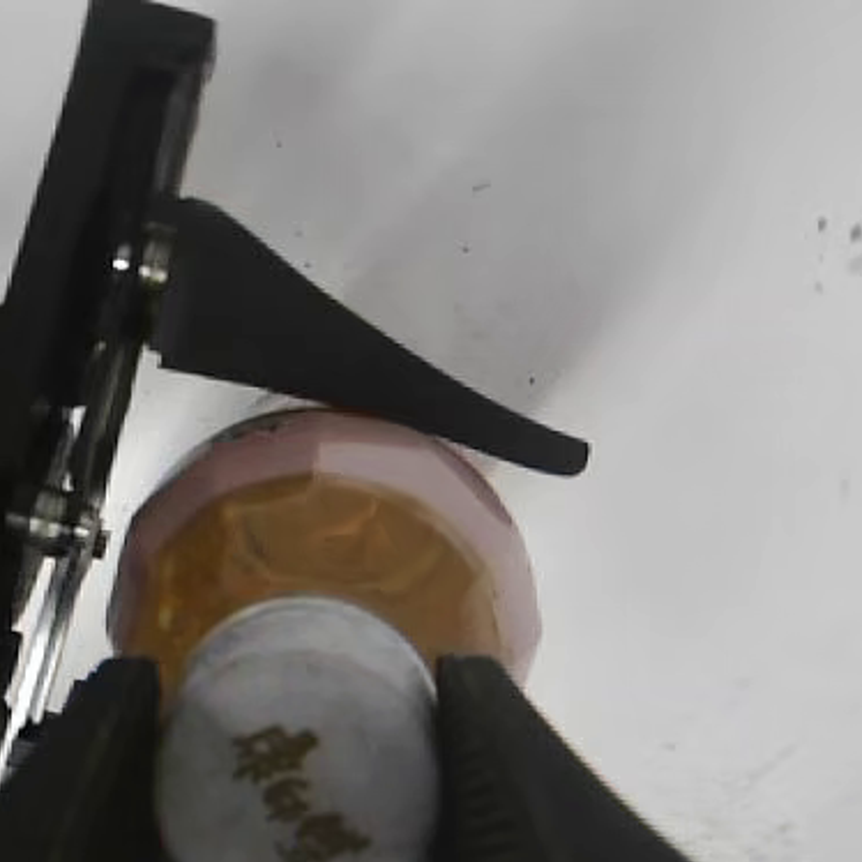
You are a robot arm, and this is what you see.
Measured from the fingertips, the cap at pixel x=296, y=764 is 0.6 inches away.
